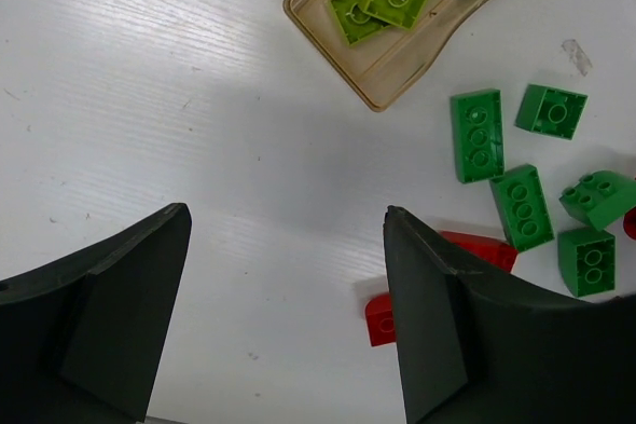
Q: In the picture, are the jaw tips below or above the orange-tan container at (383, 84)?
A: The jaw tips appear below the orange-tan container at (383, 84) in the picture.
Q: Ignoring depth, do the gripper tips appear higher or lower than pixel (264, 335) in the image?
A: In the image, the gripper tips appear higher than pixel (264, 335).
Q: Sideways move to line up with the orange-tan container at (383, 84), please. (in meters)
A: Maybe 0.065 m to the right.
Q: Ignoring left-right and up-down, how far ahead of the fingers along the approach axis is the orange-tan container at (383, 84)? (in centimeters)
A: Close to 15.1 cm.
